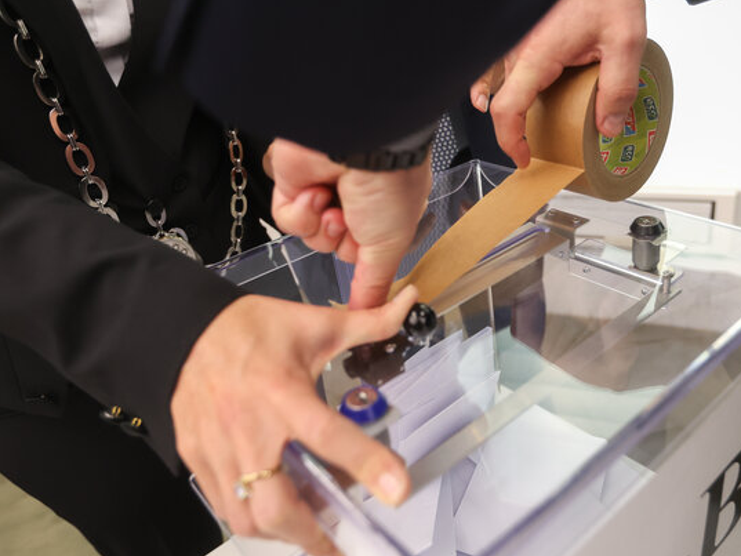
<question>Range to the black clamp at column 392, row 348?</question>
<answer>Roughly 22.9 inches.</answer>
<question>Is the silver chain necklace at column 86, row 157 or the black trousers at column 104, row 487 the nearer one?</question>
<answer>The silver chain necklace.</answer>
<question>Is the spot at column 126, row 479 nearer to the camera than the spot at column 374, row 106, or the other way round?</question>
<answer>The spot at column 374, row 106.</answer>
